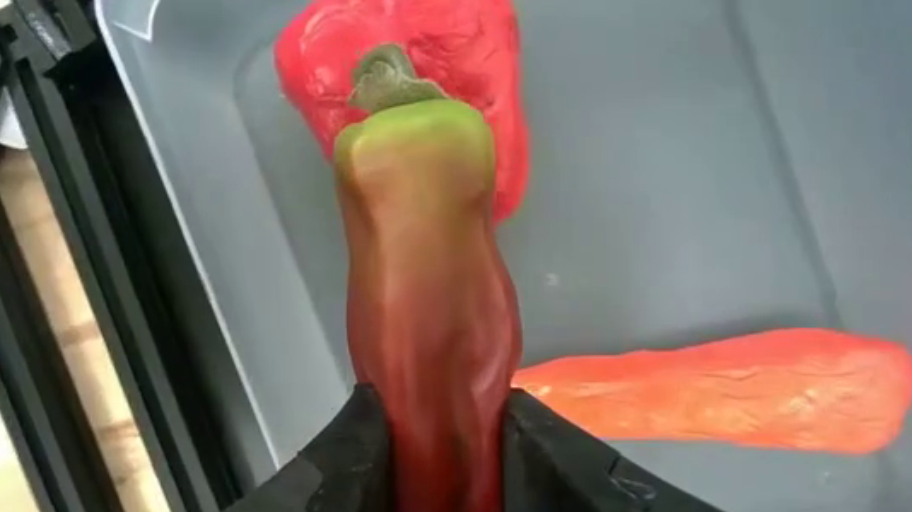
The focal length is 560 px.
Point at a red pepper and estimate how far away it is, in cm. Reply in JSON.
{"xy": [453, 34], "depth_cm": 13.5}
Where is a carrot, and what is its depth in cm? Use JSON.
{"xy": [800, 389], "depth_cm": 16.3}
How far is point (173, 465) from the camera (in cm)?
21.7
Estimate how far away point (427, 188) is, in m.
0.092
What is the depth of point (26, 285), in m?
0.232
